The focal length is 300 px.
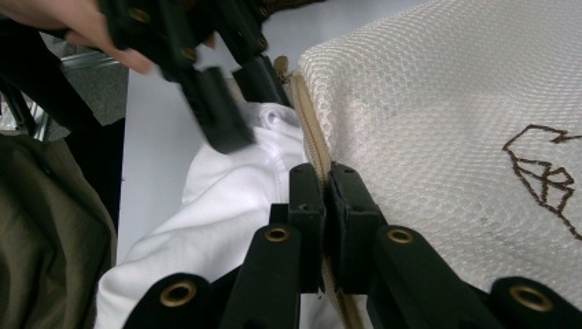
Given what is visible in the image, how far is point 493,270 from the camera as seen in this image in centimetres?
16.4

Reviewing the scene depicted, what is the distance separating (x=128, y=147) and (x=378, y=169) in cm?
22.1

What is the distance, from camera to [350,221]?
0.245 ft

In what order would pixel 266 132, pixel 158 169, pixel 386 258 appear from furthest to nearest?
pixel 158 169
pixel 266 132
pixel 386 258

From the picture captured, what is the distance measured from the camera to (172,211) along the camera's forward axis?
240 mm

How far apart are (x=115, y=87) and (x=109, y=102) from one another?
71mm

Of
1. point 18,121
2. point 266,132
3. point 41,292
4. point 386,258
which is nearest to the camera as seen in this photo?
point 386,258

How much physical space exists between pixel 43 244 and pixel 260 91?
30.5cm

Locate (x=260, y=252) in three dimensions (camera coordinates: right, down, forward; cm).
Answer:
(-0.7, 1.9, 6.4)

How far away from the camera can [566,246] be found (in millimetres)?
167

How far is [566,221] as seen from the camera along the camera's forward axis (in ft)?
0.567

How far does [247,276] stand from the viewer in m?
0.058

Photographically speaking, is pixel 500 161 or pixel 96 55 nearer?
pixel 500 161

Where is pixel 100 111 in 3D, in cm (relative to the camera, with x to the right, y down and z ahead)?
(-74.3, -20.6, 116.1)

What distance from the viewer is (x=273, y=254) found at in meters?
0.064

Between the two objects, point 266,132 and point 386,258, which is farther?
point 266,132

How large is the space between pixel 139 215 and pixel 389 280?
9.14 inches

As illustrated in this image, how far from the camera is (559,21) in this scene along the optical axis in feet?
0.749

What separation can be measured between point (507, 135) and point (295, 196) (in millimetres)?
189

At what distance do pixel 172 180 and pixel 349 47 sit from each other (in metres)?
0.175

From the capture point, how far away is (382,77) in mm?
188

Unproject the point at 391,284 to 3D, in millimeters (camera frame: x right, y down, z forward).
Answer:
(21, 25, 61)
